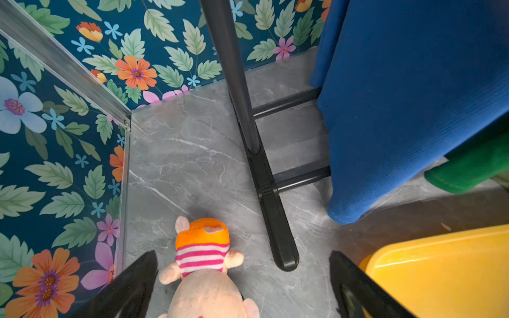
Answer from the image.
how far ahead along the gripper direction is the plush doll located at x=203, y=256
0.103 m
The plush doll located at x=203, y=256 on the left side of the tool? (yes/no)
yes
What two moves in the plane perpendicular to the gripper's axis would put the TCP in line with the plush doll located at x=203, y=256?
0.060 m left, 0.137 m down
